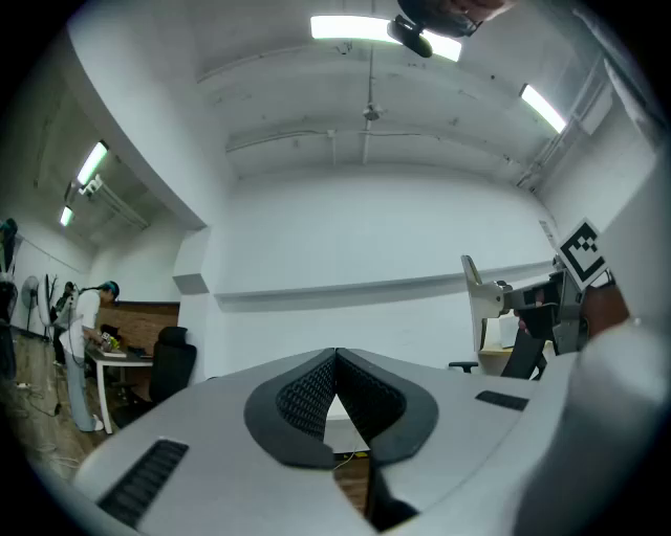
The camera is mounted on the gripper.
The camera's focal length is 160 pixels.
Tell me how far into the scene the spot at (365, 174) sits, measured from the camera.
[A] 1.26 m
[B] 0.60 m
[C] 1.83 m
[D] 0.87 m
C
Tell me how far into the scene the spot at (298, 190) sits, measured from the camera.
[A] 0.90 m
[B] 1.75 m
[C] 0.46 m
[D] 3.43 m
B
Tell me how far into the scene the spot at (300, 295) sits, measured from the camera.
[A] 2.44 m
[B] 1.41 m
B
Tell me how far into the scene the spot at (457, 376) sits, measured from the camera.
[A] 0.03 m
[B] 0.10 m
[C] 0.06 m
C
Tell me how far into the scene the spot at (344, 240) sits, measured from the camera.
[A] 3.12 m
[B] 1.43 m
B
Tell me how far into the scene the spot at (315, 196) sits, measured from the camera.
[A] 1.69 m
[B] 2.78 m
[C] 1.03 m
A
